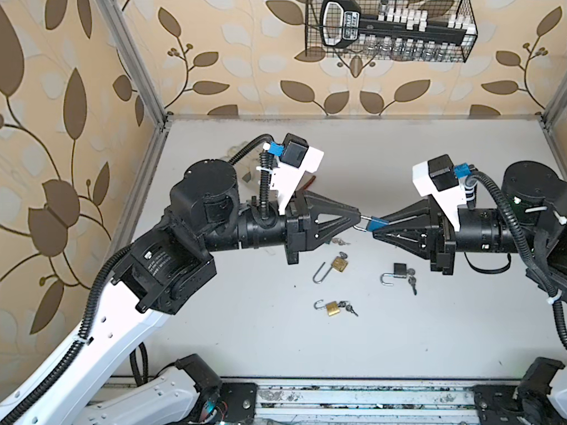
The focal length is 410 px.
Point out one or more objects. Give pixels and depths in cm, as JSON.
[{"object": "aluminium base rail", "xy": [284, 407], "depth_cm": 76.6}, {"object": "brass padlock with keys", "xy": [332, 308], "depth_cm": 86.2}, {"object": "black padlock with keys", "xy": [400, 269], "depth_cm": 91.5}, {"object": "brass padlock long shackle", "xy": [340, 262], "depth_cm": 93.3}]
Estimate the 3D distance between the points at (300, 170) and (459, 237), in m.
0.21
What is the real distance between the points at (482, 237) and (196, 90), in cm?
95.7
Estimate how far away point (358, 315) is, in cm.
86.2
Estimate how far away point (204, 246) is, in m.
0.45
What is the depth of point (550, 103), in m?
1.21
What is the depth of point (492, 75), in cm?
113.5
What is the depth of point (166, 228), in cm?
48.2
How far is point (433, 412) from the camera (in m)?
0.75
